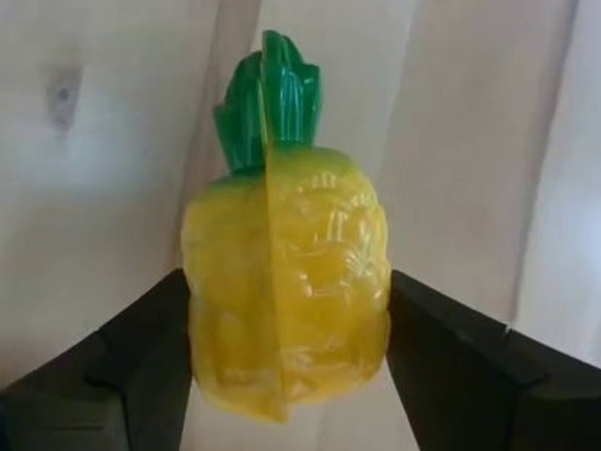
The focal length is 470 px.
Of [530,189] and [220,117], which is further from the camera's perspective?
[530,189]

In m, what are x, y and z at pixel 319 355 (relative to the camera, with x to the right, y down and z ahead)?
(0.003, 0.024, 0.090)

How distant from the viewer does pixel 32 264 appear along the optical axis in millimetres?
127

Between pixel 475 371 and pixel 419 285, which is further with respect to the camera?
pixel 419 285

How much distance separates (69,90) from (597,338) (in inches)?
7.31

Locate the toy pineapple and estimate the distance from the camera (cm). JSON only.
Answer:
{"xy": [285, 291], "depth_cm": 8.8}

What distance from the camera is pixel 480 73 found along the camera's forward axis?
0.146m

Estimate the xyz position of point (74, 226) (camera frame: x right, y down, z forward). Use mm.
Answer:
(-63, 0, 128)

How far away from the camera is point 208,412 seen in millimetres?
146

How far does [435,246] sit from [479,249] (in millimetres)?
15

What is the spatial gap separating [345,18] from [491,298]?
9.9 cm

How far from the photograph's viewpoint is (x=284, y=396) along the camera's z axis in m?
0.090

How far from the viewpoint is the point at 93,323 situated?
133mm

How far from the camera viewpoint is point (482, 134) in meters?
0.150

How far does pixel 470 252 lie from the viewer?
0.156m

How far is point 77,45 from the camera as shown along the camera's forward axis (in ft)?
0.393

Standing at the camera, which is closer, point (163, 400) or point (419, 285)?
point (163, 400)

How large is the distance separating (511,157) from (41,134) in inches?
5.46
